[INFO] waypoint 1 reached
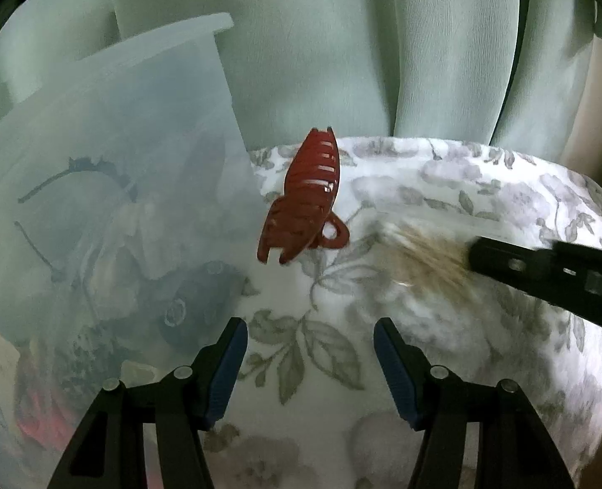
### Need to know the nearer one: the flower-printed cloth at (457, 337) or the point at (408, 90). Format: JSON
{"answer": "flower-printed cloth at (457, 337)"}

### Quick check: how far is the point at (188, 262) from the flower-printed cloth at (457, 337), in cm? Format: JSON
{"answer_cm": 16.0}

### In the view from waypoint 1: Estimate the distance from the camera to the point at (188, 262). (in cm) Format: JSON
{"answer_cm": 13.1}

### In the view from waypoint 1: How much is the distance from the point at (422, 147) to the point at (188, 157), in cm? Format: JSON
{"answer_cm": 21.4}

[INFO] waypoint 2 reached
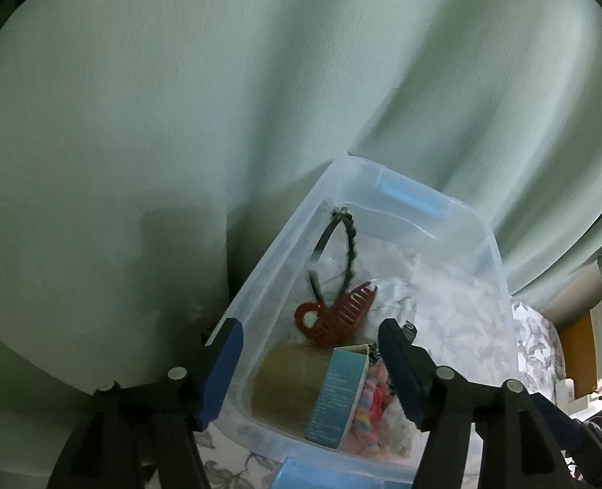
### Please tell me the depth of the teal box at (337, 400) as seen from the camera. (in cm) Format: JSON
{"answer_cm": 13.0}

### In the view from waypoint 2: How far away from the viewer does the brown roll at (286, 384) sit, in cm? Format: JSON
{"answer_cm": 16.2}

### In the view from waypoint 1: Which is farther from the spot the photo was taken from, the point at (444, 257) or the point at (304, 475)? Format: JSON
{"answer": "point at (444, 257)"}

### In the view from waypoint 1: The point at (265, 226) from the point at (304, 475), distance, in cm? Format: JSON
{"answer_cm": 14.5}

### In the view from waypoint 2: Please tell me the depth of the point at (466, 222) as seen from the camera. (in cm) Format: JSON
{"answer_cm": 25.9}

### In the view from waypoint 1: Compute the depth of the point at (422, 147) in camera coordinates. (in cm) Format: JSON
{"answer_cm": 22.2}

